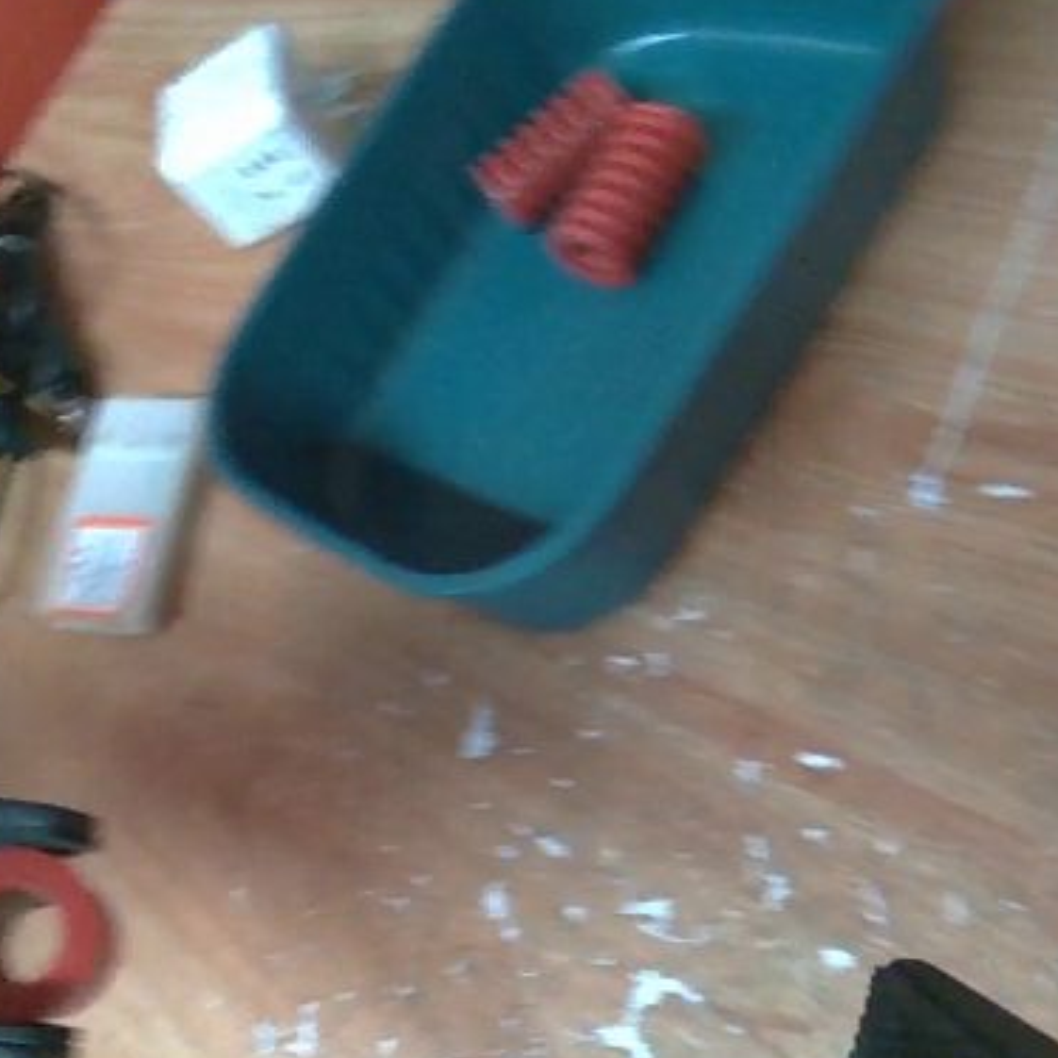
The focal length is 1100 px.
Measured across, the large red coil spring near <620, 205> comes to 3.2cm.
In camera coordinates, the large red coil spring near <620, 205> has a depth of 34.5cm.
